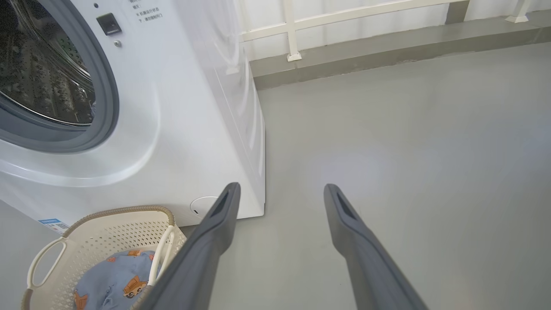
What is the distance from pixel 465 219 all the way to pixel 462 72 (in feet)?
2.259

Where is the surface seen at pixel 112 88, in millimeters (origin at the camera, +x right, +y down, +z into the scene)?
(-224, -92, 290)

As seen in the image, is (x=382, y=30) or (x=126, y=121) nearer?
(x=126, y=121)

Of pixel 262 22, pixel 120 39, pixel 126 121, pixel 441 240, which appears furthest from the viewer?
pixel 262 22

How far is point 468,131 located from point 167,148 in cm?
76.8

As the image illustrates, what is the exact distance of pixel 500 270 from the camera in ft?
1.145

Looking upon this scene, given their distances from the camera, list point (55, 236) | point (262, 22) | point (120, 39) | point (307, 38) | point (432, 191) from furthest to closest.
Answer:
1. point (307, 38)
2. point (262, 22)
3. point (55, 236)
4. point (432, 191)
5. point (120, 39)

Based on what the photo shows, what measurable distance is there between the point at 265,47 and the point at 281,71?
180 mm

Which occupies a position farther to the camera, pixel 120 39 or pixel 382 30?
pixel 382 30

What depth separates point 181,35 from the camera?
0.771 feet

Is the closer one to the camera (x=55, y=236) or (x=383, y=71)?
(x=55, y=236)

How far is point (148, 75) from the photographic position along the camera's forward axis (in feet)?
0.881

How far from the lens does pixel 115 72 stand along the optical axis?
0.895 ft

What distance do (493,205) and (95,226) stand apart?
2.873 ft

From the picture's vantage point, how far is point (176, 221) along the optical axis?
1.684ft

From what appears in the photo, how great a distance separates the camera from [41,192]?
423mm

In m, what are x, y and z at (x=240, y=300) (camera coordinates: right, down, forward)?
(-0.064, 0.281, 0.406)

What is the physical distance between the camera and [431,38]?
93.0 cm

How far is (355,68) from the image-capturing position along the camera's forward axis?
95.8cm

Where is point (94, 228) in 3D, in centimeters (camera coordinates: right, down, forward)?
(-41.1, 17.0, 47.5)

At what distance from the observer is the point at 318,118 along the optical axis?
772 mm

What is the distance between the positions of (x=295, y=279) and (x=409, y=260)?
0.218m

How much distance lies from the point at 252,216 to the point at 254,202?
61 mm
